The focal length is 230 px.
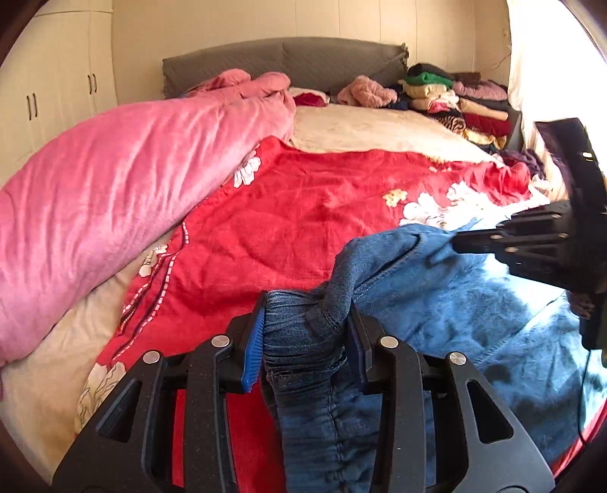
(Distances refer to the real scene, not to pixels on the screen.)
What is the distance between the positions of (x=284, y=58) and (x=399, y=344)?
203.7 centimetres

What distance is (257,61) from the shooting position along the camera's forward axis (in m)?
1.434

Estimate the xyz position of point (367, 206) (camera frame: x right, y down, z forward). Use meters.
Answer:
(0.083, -0.047, 0.293)

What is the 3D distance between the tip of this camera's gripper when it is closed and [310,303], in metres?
0.010

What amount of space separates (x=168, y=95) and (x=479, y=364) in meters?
2.387

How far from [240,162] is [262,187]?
0.087m

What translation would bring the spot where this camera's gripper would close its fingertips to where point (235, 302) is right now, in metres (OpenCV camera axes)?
(-0.067, 0.025, 0.091)

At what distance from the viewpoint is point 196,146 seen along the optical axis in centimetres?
34.0

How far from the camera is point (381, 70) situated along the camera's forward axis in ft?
4.800

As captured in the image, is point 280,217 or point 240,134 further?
point 240,134

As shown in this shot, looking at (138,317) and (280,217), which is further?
(280,217)

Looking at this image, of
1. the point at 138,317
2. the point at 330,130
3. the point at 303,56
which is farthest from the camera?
the point at 303,56

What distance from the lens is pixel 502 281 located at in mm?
197

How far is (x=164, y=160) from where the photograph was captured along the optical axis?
285mm

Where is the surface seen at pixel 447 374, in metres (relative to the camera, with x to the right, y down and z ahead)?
(0.047, 0.043, 0.056)

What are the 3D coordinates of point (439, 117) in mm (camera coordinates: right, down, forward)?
(983, -897, 1289)

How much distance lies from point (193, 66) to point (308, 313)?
85.70 inches

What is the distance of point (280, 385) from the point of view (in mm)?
102

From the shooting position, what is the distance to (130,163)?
9.33 inches

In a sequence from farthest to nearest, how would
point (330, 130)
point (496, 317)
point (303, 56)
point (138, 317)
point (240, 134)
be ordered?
point (303, 56), point (330, 130), point (240, 134), point (138, 317), point (496, 317)

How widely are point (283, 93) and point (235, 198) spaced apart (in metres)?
1.171

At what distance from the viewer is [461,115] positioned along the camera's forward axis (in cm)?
124.8

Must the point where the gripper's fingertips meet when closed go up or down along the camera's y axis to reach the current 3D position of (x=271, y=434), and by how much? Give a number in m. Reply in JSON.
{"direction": "down", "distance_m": 0.099}

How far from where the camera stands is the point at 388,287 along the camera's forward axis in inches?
5.37

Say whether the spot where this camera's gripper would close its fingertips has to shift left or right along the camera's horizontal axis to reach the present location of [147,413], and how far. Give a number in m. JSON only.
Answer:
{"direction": "left", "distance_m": 0.040}

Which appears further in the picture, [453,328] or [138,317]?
[138,317]

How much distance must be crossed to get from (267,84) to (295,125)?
518 millimetres
